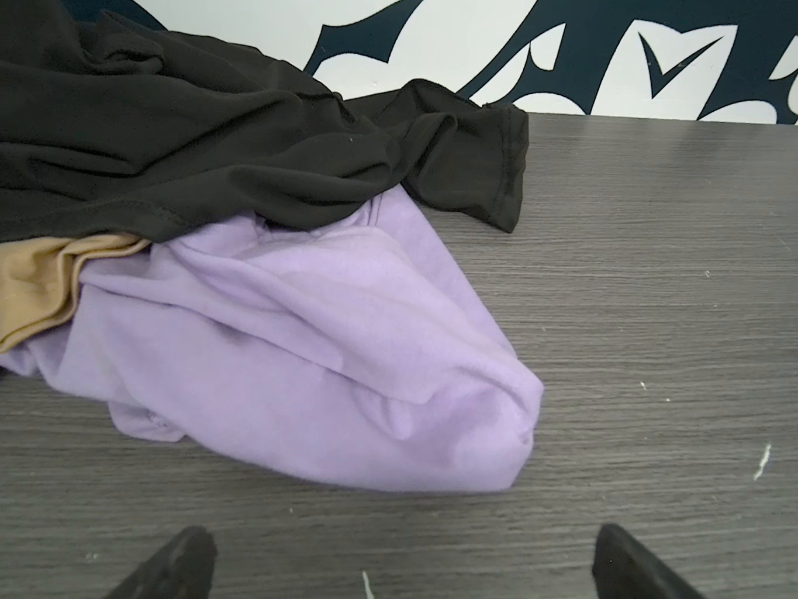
Would a gripper starting at the left edge of the image have more or less risk of hitting the tan-orange cloth near (3, 292) than one at the right edge?
=> more
If the image is split into two equal columns numbered 0 and 1 from the right, which holds the tan-orange cloth near (3, 292), column 1 or column 0?
=> column 1
